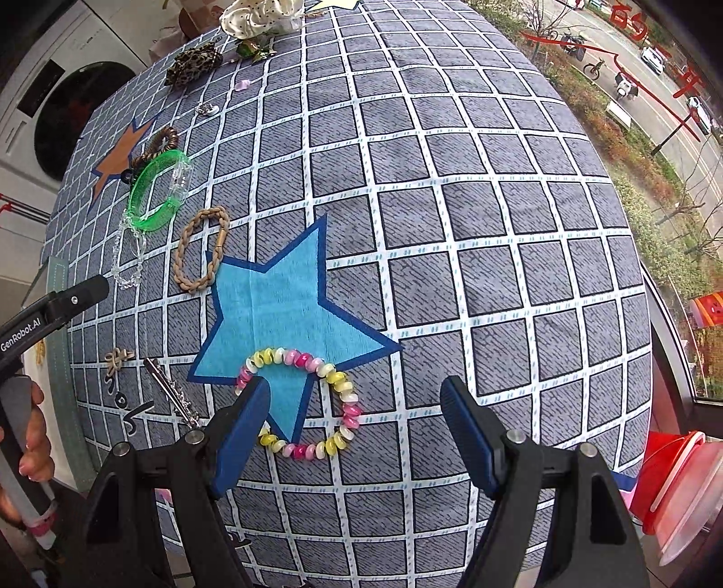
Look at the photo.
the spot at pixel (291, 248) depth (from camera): 6 in
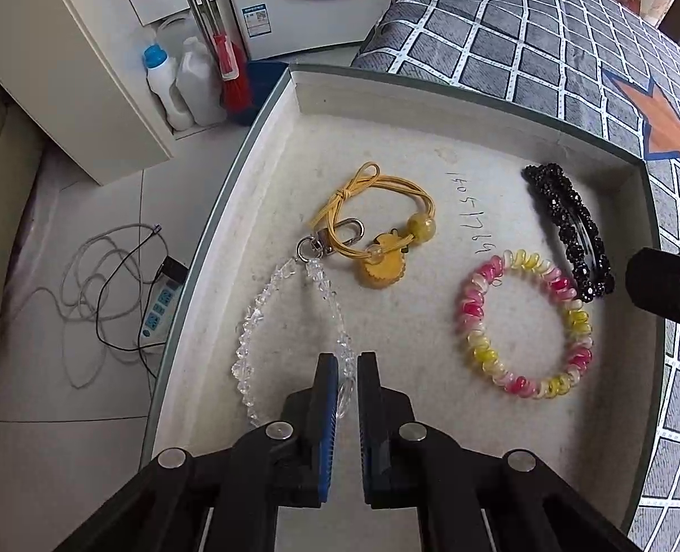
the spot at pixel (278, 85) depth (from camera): 6 in
